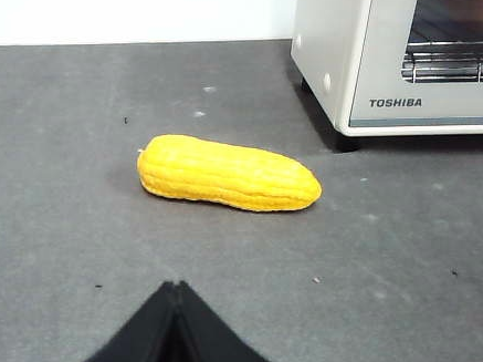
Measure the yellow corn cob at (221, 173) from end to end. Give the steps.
Real size ≈ 13.5 cm
Opposite edges: (137, 160), (321, 189)
Size in pixels = √((321 − 137)² + (189 − 160)²) = 186 px
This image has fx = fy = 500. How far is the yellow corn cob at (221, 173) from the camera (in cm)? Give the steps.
Distance = focal length × real size ÷ size in pixels = 500 × 13.5 ÷ 186 = 36.3 cm
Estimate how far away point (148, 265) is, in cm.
32.0
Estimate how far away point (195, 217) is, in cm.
36.2
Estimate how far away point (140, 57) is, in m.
0.679
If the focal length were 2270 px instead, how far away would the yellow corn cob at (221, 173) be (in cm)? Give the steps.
Distance = focal length × real size ÷ size in pixels = 2270 × 13.5 ÷ 186 = 164.8 cm
